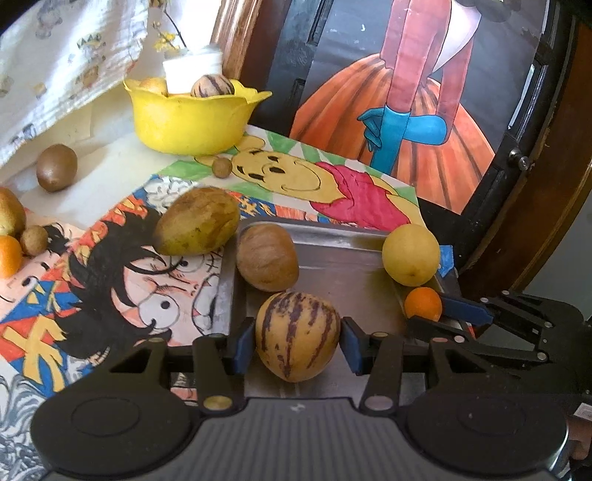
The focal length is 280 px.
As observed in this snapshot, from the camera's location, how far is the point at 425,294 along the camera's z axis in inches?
7.77

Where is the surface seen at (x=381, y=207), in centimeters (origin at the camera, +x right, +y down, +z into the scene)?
(12.6, -7.4, 39.7)

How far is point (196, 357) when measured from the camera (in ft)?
0.27

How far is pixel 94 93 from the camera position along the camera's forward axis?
0.23 m

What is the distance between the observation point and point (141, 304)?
0.16 metres

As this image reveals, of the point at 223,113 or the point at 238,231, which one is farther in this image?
the point at 223,113

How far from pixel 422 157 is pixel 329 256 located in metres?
0.60

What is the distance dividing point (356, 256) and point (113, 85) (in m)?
0.39

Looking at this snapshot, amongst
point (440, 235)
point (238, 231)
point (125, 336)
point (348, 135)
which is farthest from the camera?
point (440, 235)

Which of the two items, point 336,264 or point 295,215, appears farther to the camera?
point 295,215

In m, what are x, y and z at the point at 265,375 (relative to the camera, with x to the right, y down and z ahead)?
(-0.019, 0.070, 0.152)

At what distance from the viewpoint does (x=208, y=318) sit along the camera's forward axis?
173 mm

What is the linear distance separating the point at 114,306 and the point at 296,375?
12.8 cm

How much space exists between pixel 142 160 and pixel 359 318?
1.062 ft

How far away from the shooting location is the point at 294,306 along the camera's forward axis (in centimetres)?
12.6

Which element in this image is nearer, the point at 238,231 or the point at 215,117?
the point at 238,231

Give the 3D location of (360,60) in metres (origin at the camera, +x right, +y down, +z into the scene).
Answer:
(0.154, -0.486, 0.540)

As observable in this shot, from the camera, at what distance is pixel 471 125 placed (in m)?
0.60

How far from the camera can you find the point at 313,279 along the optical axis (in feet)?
0.75

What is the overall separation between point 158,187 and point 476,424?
1.051 ft

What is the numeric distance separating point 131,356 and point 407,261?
0.676ft

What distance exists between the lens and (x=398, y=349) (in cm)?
8.7

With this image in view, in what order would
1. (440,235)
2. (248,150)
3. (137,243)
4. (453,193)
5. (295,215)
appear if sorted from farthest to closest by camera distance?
1. (440,235)
2. (453,193)
3. (248,150)
4. (295,215)
5. (137,243)
